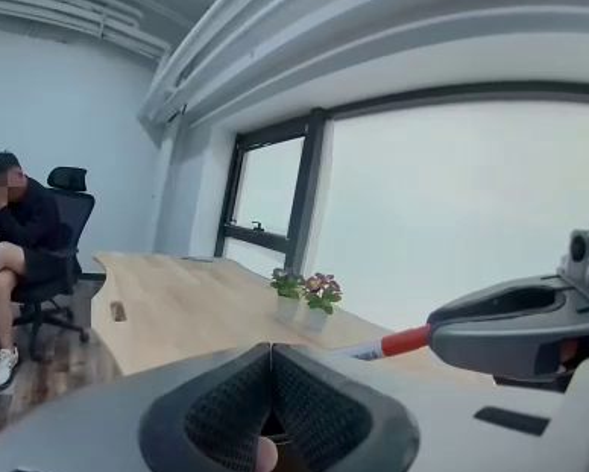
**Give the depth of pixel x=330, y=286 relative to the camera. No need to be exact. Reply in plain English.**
About 60 cm from the camera.

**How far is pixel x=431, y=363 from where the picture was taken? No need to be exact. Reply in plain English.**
Around 49 cm.

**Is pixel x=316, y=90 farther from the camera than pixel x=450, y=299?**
yep

